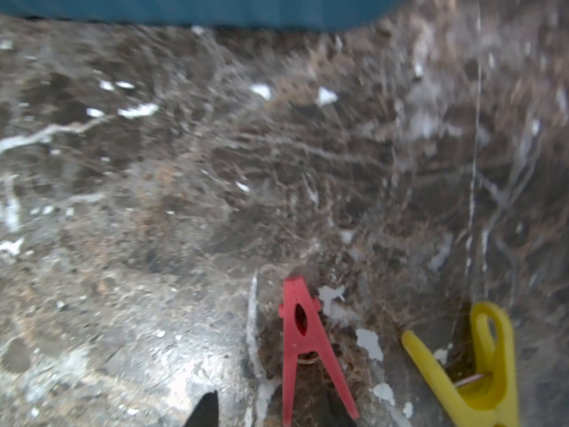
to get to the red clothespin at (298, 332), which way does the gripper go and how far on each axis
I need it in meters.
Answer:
right by 0.012 meters, up by 0.013 meters and forward by 0.017 meters
